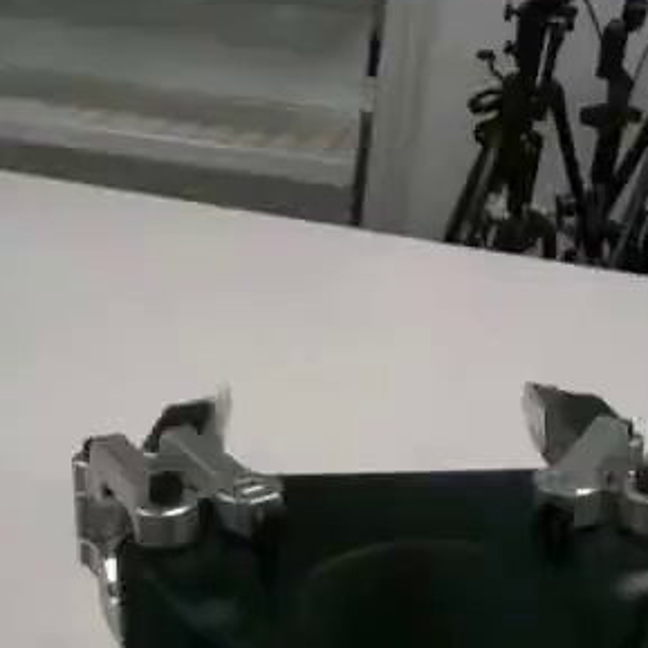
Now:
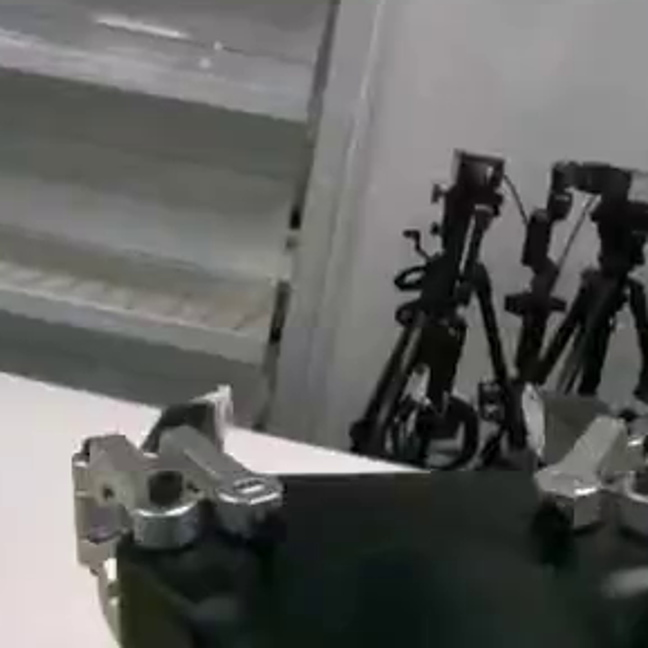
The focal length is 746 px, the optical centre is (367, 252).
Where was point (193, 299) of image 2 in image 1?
[279, 132]
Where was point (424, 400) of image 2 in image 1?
[504, 214]
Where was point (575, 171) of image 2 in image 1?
out of view
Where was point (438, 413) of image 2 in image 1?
[517, 226]
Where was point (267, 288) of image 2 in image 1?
[351, 117]
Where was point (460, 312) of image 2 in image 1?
[536, 128]
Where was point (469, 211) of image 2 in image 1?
[544, 26]
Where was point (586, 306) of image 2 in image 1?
out of view
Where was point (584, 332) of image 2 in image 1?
out of view
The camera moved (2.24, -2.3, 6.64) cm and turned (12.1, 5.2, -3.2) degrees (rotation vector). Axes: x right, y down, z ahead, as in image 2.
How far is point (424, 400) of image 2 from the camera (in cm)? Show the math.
Same point in image 1: (504, 214)
Lens distortion: small
With the camera's turn undone = (504, 214) rotated by (-12.1, -5.2, 3.2) degrees = (434, 378)
Disparity in y = 378 - 400 = -22 px
Pixels from centre = 378 - 252 = 126 px
Depth = (focal length * move down - pixels from centre * move ahead) / disparity = (746 * (-2.3) - 126 * 6.64) / (-22) = (-1715.8 - 836.64) / (-22) = -2552.44 / (-22) = 116.0 cm
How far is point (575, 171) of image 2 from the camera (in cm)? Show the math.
Same point in image 1: out of view, so can't triangulate
Depth: about 118.1 cm
